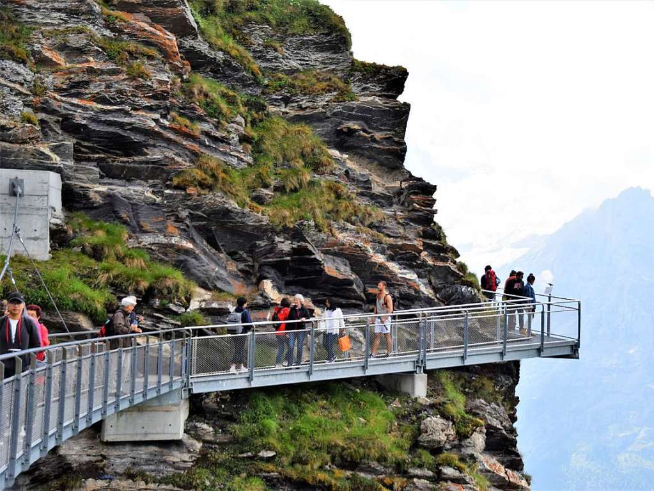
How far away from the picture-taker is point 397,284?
86.5 ft

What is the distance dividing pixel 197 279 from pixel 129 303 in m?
6.71

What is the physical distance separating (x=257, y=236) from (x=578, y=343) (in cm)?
1099

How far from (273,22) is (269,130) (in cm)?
798

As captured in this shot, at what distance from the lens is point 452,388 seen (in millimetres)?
24406

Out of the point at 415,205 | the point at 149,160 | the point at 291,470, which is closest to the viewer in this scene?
the point at 291,470

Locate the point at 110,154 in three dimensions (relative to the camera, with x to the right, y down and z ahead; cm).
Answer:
(-692, -291, 2458)

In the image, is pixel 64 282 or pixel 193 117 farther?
pixel 193 117

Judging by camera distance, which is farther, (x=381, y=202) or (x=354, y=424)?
(x=381, y=202)

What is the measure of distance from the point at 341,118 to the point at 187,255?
1108cm

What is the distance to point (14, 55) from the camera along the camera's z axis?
24781 millimetres

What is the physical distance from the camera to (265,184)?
26828 millimetres

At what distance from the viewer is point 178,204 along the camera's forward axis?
960 inches

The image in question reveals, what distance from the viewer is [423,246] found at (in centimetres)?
2862

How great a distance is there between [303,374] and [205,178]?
841cm

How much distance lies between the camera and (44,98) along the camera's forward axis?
79.8ft

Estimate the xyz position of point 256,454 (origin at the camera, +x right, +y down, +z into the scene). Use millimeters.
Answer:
(-1768, 5255, 19297)

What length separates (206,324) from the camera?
72.1ft

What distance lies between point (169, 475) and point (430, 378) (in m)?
9.27

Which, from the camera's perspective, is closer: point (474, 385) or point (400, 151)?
point (474, 385)

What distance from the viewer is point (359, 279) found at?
85.5 feet

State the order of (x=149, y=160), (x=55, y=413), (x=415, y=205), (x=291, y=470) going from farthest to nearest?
(x=415, y=205), (x=149, y=160), (x=291, y=470), (x=55, y=413)

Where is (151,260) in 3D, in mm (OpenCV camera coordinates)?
(-5196, 453, 22688)
